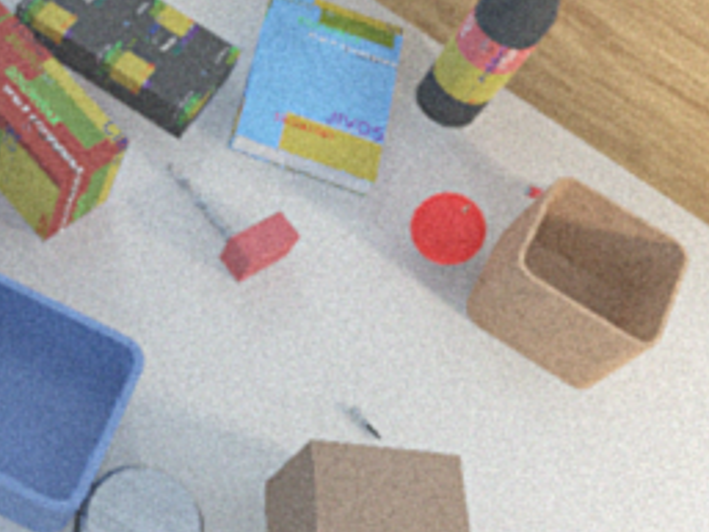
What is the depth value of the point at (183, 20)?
Looks like 37.9 inches.
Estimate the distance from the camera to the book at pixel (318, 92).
The book at pixel (318, 92) sits about 39.3 inches away.
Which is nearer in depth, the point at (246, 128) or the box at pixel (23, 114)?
Going with the box at pixel (23, 114).
